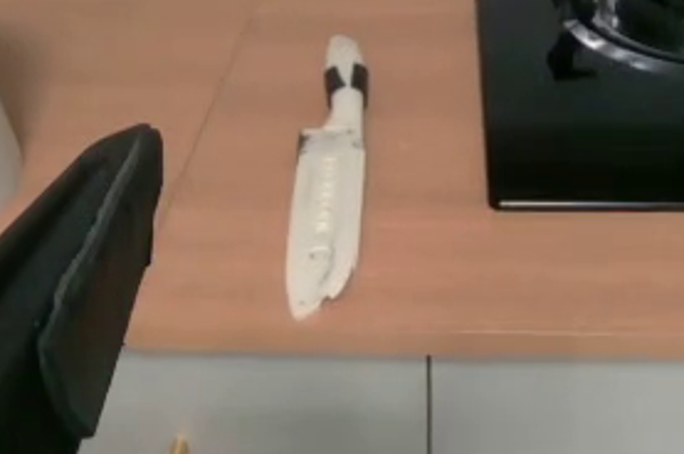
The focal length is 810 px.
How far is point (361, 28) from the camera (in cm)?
65.9
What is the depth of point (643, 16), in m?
0.627
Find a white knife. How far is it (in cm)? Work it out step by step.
Pixel: (329, 169)
Opposite edges: (297, 175), (364, 182)
Span in pixels = sqrt((364 - 297)^2 + (182 - 175)^2) = 67 px
Actual span ≈ 4.1 cm
Distance = focal length * actual span / span in pixels = 810 * 4.1 / 67 = 49.6 cm
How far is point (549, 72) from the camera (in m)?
0.594
